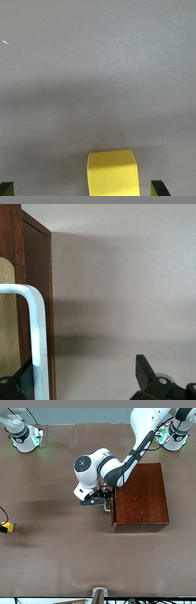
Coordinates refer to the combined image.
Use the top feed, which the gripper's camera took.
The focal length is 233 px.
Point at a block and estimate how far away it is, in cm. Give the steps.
Pixel: (113, 183)
Edge pixels: (88, 185), (138, 180)
Apparent span = sqrt((138 - 88)^2 + (185 - 180)^2) = 50 px
Real span ≈ 5.0 cm
Distance from the camera = focal length * real span / apparent span = 233 * 5.0 / 50 = 23.3 cm
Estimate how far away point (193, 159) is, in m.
0.270
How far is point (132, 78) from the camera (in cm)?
25.9
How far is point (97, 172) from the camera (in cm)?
22.8
